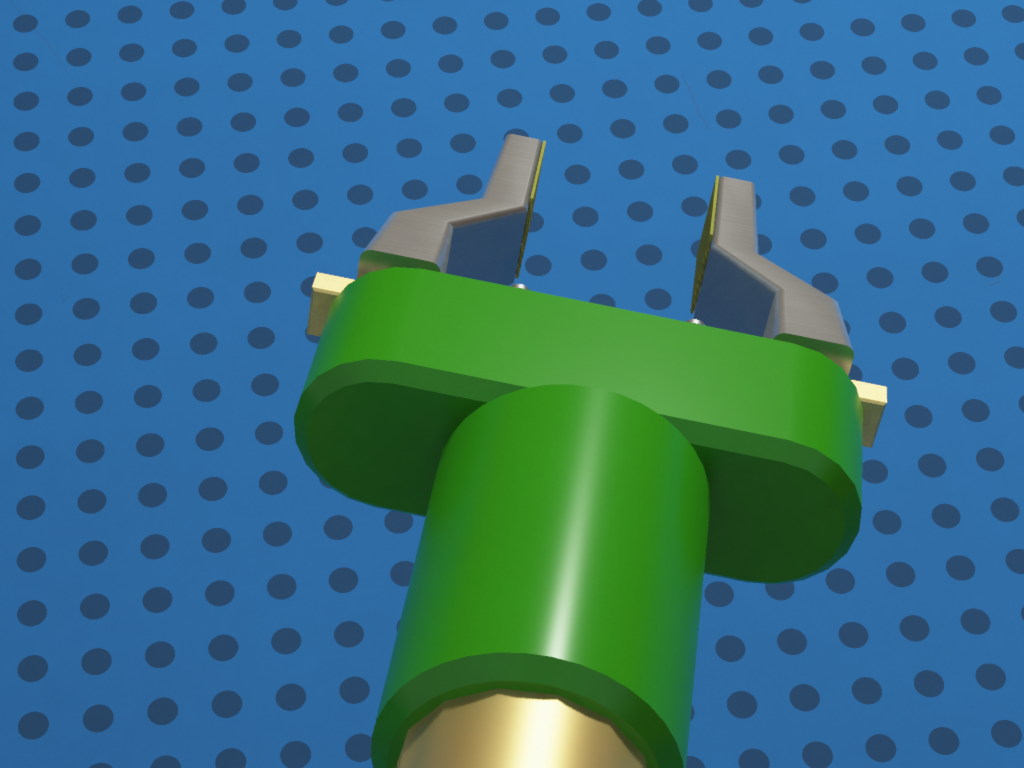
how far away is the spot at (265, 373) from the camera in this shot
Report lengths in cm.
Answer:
It's 81.7 cm away.
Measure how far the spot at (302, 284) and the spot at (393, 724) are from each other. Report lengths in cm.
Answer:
49.8 cm
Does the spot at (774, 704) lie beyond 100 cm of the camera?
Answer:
no
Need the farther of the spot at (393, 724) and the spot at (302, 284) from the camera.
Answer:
The spot at (302, 284) is further away.
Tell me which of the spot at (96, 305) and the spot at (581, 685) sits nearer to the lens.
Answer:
It looks like the spot at (581, 685) is nearer.
